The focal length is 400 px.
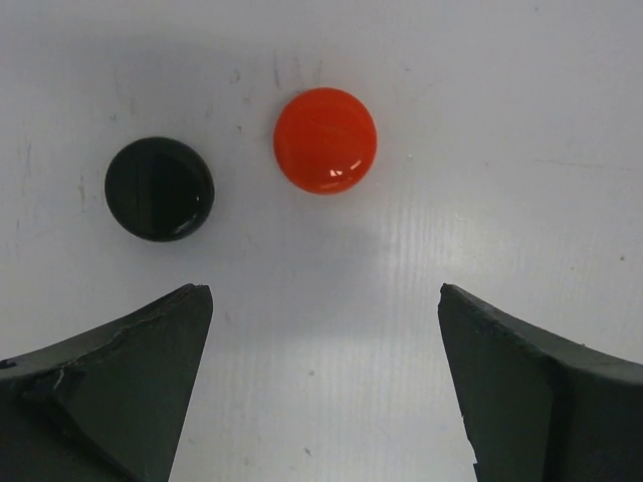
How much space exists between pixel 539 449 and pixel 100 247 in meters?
0.199

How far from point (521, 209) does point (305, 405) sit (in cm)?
15.8

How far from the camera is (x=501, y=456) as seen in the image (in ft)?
0.306

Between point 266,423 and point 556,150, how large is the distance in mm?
214

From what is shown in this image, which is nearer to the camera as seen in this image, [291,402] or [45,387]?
[45,387]

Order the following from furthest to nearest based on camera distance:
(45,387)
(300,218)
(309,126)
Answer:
1. (300,218)
2. (309,126)
3. (45,387)

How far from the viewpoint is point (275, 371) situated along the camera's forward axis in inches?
8.39

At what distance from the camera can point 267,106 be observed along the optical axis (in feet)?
0.627

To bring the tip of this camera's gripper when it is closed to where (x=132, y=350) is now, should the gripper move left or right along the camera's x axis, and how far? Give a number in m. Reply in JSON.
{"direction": "left", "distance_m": 0.045}

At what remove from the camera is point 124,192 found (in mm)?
175

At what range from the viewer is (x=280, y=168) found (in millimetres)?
187

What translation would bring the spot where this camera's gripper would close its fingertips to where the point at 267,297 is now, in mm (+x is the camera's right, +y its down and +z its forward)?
(-28, 10, 57)

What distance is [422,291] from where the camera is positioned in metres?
0.212

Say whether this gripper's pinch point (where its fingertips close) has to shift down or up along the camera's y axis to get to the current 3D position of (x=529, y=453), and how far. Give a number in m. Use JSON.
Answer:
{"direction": "down", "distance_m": 0.025}

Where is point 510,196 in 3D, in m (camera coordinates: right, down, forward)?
(0.100, -0.026, 0.207)

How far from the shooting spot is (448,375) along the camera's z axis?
0.724 feet

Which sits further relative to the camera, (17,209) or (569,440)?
(17,209)

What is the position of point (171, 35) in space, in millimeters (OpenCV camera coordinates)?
(-71, -98, 183)

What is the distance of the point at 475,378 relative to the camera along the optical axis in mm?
109

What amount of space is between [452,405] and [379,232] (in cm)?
11.0

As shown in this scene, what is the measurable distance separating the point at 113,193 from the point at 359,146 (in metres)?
0.113

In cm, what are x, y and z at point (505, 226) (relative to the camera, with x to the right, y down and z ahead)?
(9.8, -1.0, 20.9)

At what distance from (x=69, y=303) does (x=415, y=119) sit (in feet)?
0.653

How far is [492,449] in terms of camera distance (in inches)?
3.87

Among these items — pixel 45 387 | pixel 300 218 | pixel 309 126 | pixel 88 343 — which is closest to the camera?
pixel 45 387

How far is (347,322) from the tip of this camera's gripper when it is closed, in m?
0.068
